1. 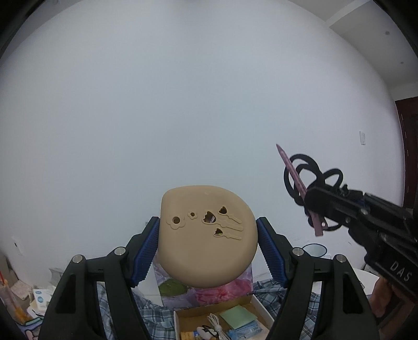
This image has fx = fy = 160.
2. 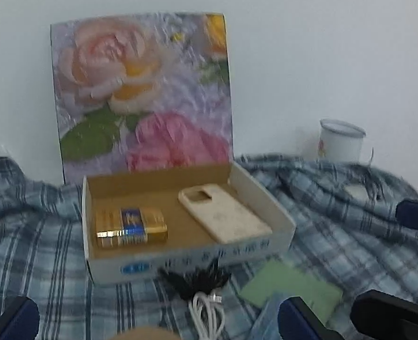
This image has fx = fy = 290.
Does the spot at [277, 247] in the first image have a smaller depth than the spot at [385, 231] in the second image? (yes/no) yes
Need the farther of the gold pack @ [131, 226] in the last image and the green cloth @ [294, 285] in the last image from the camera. the gold pack
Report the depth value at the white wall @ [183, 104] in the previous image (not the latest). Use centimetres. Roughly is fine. ~46 centimeters
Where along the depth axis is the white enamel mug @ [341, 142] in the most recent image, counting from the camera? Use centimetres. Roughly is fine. ~55 centimeters
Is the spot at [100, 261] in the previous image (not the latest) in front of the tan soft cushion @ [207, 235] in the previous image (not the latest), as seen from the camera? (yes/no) yes
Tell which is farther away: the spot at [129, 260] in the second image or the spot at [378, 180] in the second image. the spot at [378, 180] in the second image
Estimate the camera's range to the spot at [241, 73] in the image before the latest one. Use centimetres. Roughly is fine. ~49 centimeters
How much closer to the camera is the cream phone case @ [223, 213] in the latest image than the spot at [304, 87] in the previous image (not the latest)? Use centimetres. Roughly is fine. 16 centimeters
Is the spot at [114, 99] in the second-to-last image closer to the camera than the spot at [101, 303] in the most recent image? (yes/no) no
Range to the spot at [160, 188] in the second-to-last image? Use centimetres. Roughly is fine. ~45 centimeters
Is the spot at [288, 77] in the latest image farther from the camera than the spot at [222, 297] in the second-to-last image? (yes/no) yes
